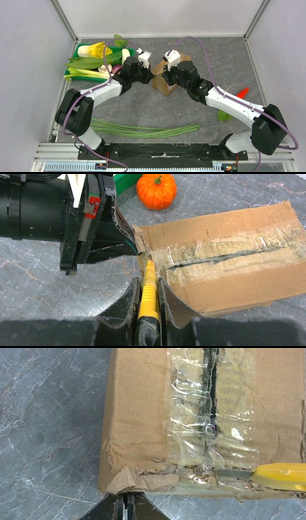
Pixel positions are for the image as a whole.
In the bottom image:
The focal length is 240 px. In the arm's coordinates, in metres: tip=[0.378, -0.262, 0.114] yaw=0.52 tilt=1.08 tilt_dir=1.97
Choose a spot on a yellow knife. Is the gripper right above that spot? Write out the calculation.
Yellow knife: at (288, 476)
Going straight down, the gripper lands at: (126, 484)
Error right in the picture ≈ 0.049 m
Error up in the picture ≈ -0.001 m
Picture right, in the arm's axes = (cos(yaw), sin(yaw)) = (cos(0.52), sin(0.52)) = (0.868, 0.497)
Picture up, in the arm's axes = (-sin(yaw), cos(yaw)) = (-0.497, 0.868)
Move = error right × picture right + error up × picture up = 0.049 × (0.868, 0.497) + (-0.001) × (-0.497, 0.868) = (0.043, 0.023) m
Target = tip + move = (0.378, -0.262) + (0.043, 0.023) = (0.421, -0.239) m
Distance to move = √(0.043² + 0.023²) = 0.049 m
Lined up (within 0.02 m)? 0.049 ≥ 0.02, so no
